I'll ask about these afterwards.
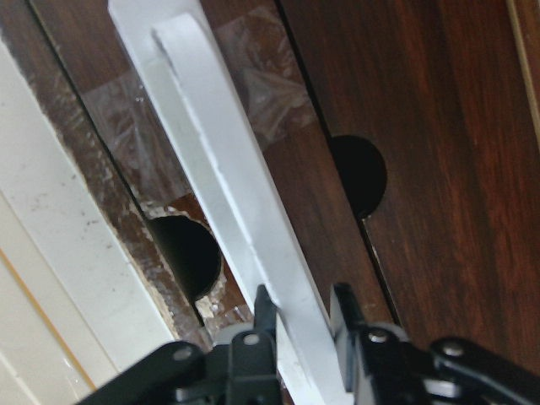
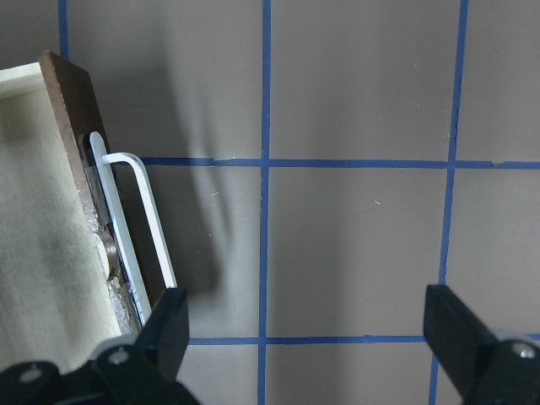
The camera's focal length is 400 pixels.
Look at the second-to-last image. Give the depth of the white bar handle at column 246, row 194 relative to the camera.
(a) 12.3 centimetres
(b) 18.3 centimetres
(a)
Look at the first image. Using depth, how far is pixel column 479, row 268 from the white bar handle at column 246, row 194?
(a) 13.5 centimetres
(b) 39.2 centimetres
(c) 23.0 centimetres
(a)
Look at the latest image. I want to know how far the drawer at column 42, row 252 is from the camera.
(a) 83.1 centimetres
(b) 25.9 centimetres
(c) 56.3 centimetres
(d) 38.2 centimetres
(d)
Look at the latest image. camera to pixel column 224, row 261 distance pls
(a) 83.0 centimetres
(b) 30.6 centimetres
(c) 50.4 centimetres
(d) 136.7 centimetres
(c)
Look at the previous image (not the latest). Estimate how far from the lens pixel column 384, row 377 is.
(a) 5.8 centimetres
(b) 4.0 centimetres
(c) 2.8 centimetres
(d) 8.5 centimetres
(d)
